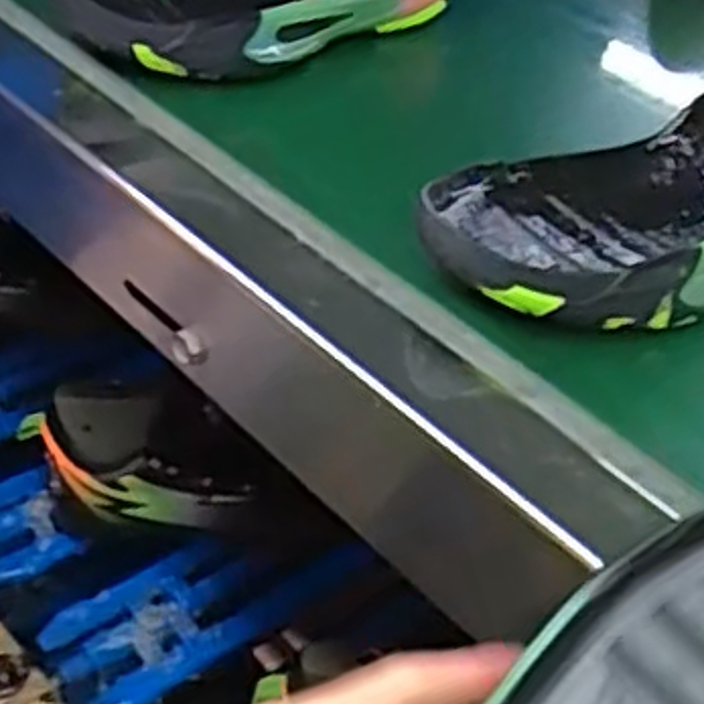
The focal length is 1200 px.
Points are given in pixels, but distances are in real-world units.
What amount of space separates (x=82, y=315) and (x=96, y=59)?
0.437 meters

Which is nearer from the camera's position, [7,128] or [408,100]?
[408,100]

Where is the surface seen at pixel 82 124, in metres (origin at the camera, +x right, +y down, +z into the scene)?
(-0.137, -0.116, 0.610)

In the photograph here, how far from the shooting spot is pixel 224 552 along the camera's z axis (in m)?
0.869

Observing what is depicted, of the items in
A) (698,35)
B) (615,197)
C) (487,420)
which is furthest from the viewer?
(698,35)

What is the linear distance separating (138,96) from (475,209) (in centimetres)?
19.7

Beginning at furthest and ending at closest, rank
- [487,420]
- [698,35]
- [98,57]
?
[698,35], [98,57], [487,420]

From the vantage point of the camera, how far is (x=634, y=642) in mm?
337

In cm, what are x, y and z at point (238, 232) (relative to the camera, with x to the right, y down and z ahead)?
(-4.9, -5.1, 51.4)

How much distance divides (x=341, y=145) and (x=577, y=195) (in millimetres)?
168

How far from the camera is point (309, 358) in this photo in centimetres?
80.9

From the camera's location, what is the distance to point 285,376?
817 mm

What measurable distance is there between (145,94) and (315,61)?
95 millimetres

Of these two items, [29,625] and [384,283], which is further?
[29,625]

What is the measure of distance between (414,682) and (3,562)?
59.0 centimetres

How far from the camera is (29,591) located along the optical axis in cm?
86.6

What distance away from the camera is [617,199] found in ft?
1.722

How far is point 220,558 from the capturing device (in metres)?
0.870

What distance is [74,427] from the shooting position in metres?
0.831

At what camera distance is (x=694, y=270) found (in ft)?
1.494

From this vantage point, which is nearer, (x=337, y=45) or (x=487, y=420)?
(x=487, y=420)

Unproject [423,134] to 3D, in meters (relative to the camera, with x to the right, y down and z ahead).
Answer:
(0.041, -0.124, 0.682)

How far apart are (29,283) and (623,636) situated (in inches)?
30.53
